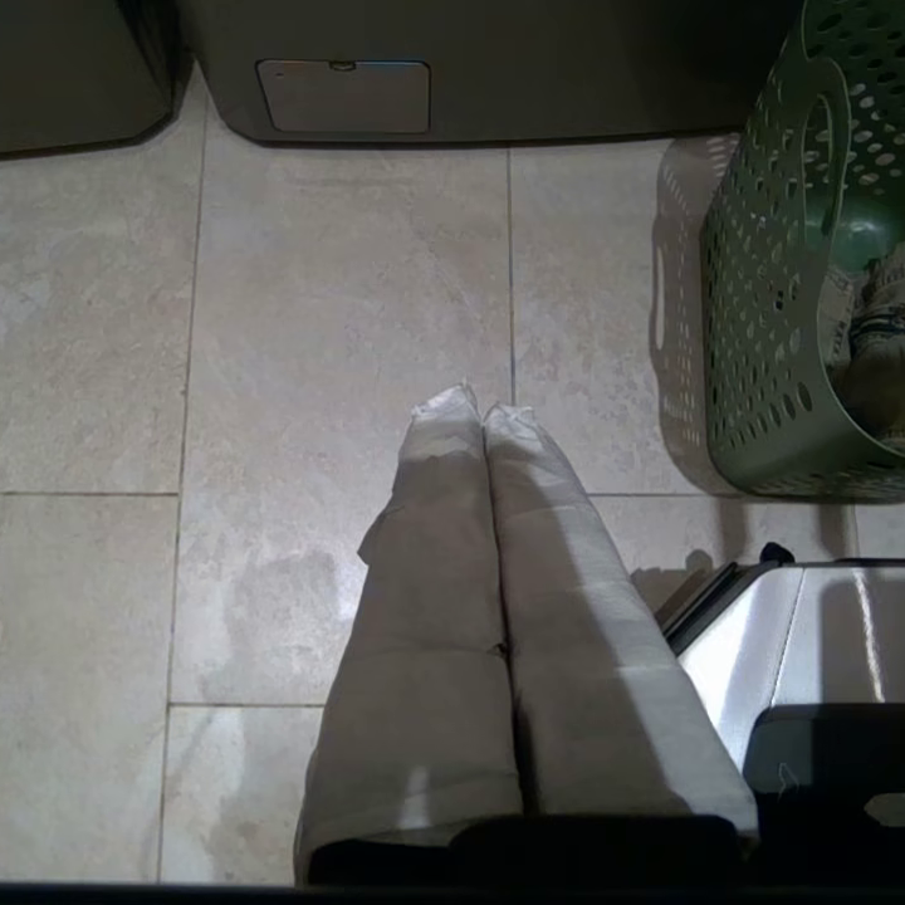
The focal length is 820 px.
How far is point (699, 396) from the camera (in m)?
0.851
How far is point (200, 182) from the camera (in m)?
0.920
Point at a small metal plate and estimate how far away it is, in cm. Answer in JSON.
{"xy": [329, 96], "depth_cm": 81.5}
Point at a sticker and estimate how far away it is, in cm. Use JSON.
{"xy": [904, 808], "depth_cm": 53.9}
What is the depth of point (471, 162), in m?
0.916
